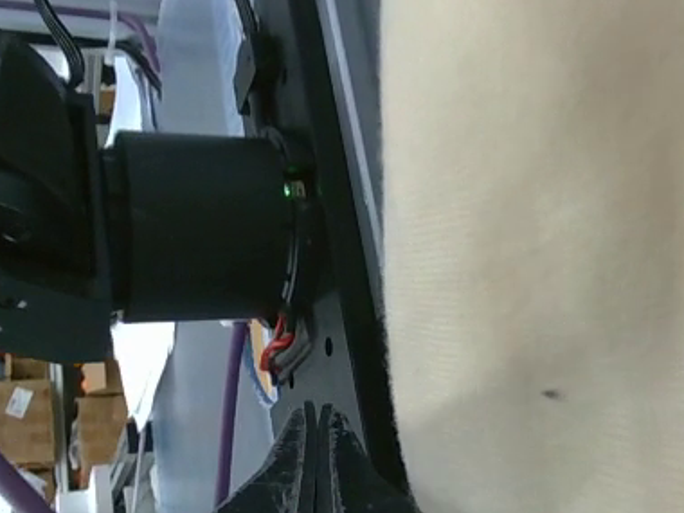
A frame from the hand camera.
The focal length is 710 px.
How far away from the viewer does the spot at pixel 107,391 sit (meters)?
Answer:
Close to 3.313m.
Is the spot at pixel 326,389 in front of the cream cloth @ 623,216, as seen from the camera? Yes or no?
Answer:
no
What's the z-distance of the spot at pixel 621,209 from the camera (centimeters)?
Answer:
Looks like 12.1cm.
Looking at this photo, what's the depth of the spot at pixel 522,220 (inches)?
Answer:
About 5.7in.
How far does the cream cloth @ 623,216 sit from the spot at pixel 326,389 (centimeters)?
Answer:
Approximately 12.3cm.
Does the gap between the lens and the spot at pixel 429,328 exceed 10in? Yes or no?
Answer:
no
